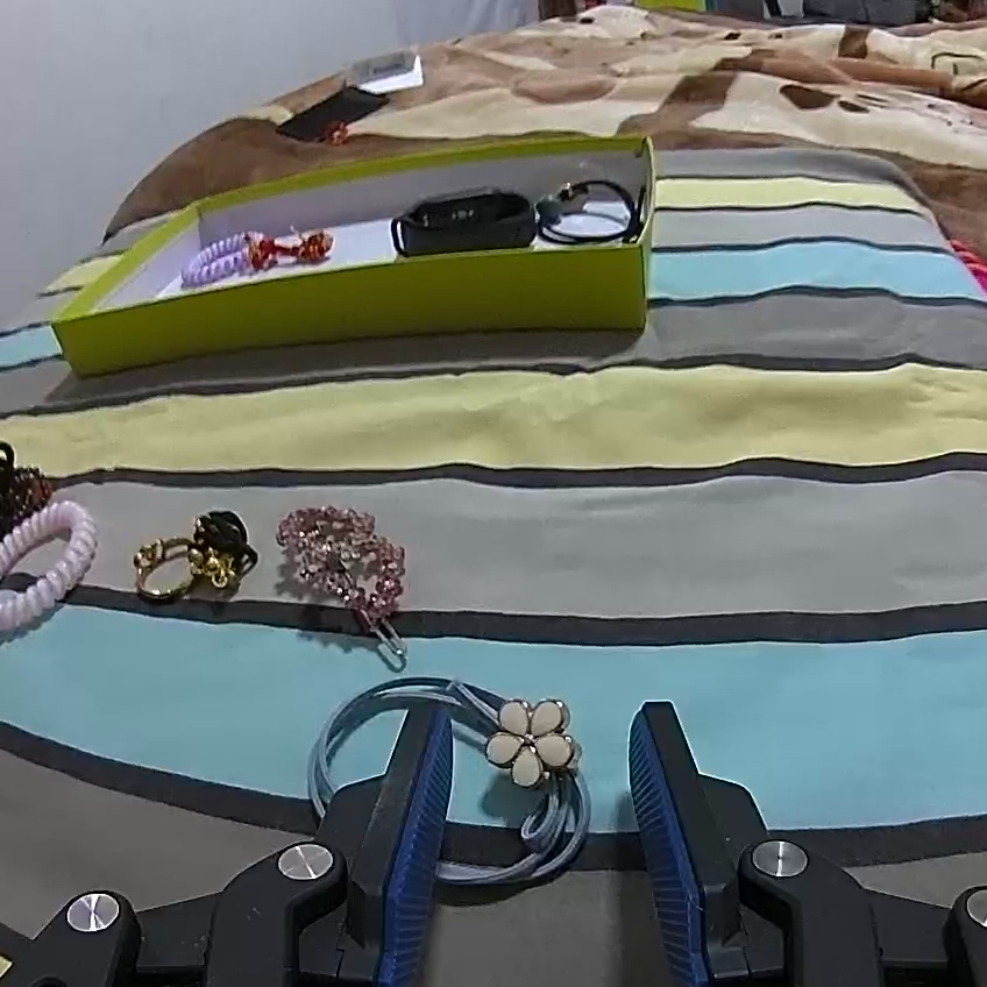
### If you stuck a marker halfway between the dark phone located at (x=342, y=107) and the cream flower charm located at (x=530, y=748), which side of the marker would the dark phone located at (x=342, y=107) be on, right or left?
left

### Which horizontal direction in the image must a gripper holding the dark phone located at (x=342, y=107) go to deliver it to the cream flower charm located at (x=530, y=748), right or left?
right

